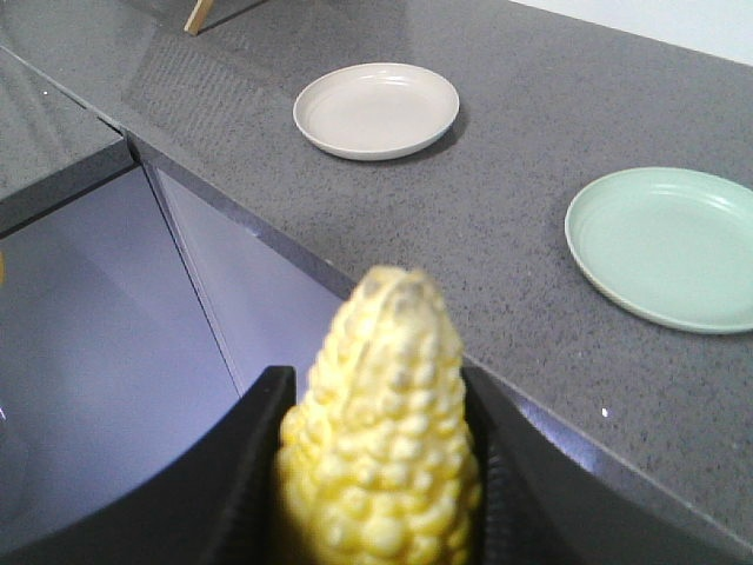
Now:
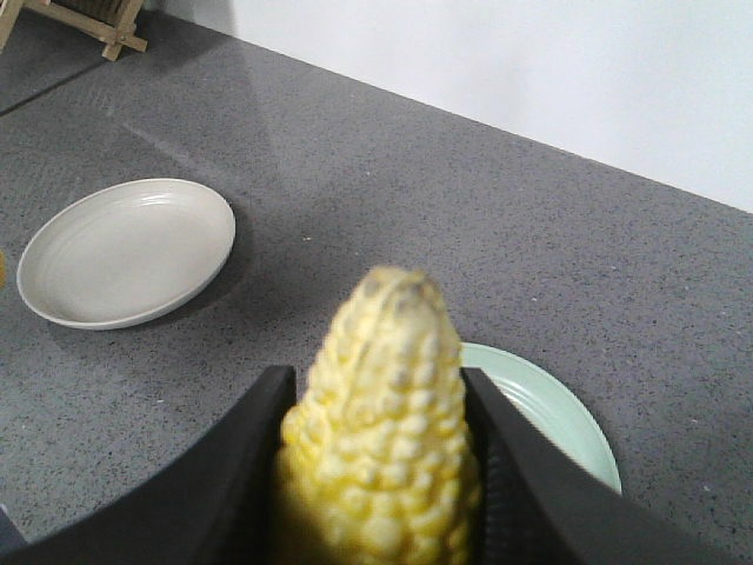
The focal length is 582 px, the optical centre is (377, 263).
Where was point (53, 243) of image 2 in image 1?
[306, 106]
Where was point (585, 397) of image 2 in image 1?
out of view
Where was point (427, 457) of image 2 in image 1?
moved
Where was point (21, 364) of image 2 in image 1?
[305, 183]
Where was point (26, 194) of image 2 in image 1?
[263, 79]
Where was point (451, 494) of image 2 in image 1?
moved
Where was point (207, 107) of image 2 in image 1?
[394, 21]
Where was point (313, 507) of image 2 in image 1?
moved
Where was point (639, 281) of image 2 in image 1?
out of view
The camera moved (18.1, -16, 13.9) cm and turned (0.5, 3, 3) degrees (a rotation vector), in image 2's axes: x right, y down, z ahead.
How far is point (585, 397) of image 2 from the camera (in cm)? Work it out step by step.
In image 1: out of view, so can't triangulate
Estimated depth ~ 43.3 cm
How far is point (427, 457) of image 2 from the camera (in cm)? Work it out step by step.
In image 1: it moved, so can't triangulate
Estimated depth ~ 8.4 cm
